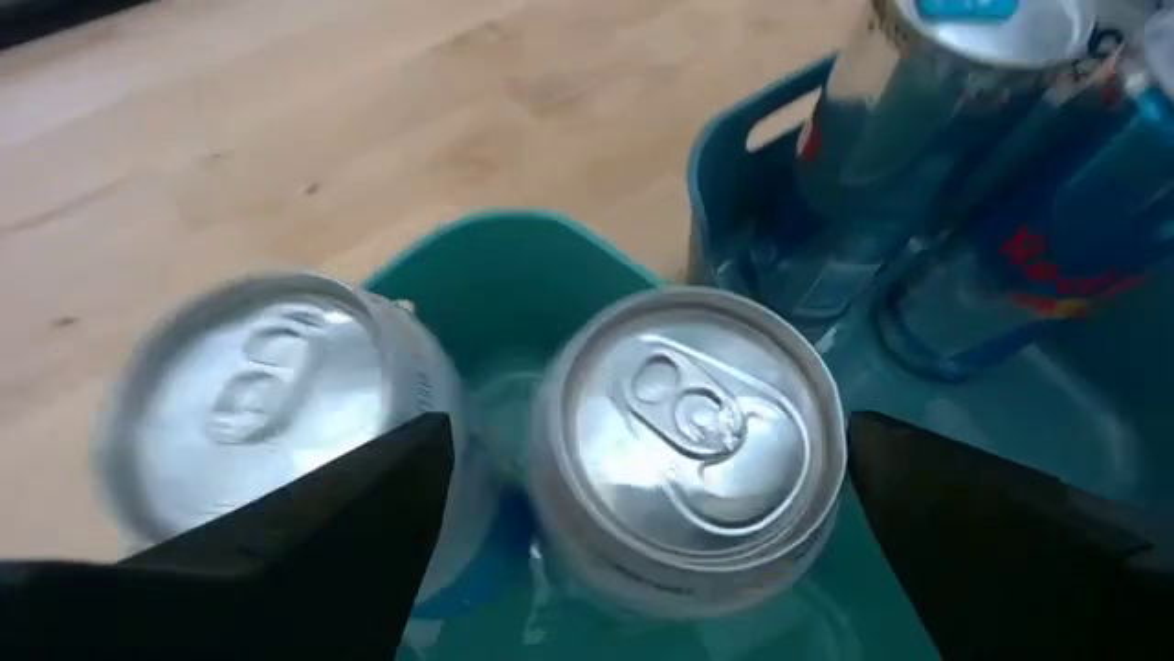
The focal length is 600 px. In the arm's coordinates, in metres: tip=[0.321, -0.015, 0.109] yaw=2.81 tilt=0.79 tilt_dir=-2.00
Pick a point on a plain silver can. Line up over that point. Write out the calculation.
Plain silver can: at (688, 450)
Going straight down, the gripper lands at: (646, 439)
Error right in the image ≈ 0.007 m
Error up in the image ≈ -0.003 m
Image right, in the arm's axes = (cos(yaw), sin(yaw)) = (cos(2.81), sin(2.81)) = (-0.946, 0.326)
Image up, in the arm's axes = (-sin(yaw), cos(yaw)) = (-0.326, -0.946)
Move = error right · image right + error up · image up = 0.007 · (-0.946, 0.326) + (-0.003) · (-0.326, -0.946) = (-0.006, 0.005) m
Goal = tip + move = (0.321, -0.015) + (-0.006, 0.005) = (0.315, -0.010) m
Length of the move = √((-0.006)² + 0.005²) = 0.008 m
Lined up to begin with (within 0.02 m)? 0.008 < 0.02, so yes
